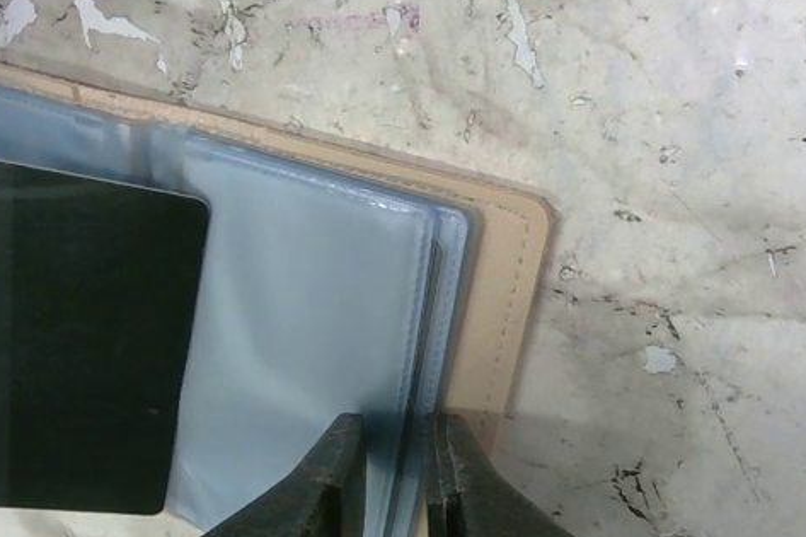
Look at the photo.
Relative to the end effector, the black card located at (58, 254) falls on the left.
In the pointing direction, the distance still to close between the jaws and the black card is three centimetres.
